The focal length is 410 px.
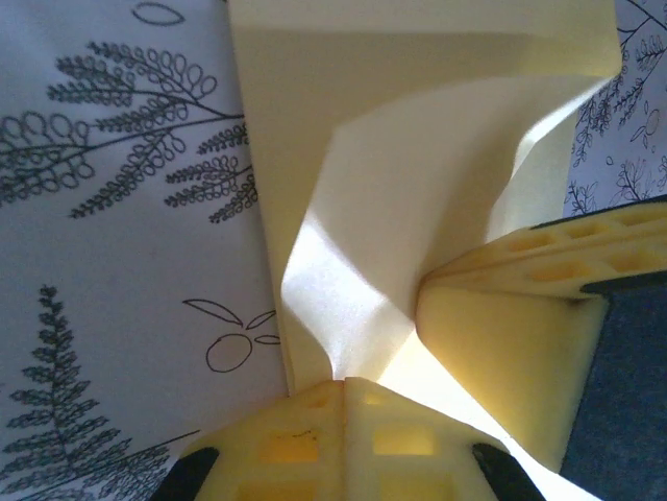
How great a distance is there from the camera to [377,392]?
8.3cm

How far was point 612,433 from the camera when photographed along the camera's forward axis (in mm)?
68

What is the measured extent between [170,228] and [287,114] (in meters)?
0.026

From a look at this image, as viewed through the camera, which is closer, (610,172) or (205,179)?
(205,179)

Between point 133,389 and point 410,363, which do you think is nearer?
point 133,389

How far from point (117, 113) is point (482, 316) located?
0.071 metres

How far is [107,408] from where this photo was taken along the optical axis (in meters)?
0.065

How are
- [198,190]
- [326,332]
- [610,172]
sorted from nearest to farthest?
[198,190] < [326,332] < [610,172]

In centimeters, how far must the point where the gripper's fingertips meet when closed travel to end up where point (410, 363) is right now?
2.0

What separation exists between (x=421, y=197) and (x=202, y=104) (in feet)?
0.159

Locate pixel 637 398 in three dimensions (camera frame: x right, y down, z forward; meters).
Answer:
(0.048, 0.024, 0.065)

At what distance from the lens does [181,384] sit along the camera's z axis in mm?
71

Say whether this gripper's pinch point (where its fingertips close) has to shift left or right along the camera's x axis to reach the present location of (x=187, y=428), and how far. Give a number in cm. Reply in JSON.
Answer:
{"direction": "left", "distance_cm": 2.9}

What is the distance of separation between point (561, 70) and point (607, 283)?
0.206 feet

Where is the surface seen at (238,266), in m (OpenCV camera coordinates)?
(-0.017, 0.003, 0.070)

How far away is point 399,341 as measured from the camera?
98mm

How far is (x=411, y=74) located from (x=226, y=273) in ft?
0.165

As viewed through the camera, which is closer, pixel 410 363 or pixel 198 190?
pixel 198 190

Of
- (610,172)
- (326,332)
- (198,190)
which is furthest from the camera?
(610,172)

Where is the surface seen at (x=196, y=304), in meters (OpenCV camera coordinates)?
(-0.024, 0.009, 0.068)

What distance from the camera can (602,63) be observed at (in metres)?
0.108

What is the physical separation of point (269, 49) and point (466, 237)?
64mm

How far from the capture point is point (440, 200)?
0.299 feet

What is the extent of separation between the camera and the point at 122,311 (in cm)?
6.2

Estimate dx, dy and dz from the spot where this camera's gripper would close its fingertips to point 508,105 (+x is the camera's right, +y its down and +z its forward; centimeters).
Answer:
(3.8, -6.8, 0.0)

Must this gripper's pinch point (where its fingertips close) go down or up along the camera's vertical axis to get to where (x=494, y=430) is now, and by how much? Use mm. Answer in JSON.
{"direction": "down", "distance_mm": 29}

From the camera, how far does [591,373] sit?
0.217ft
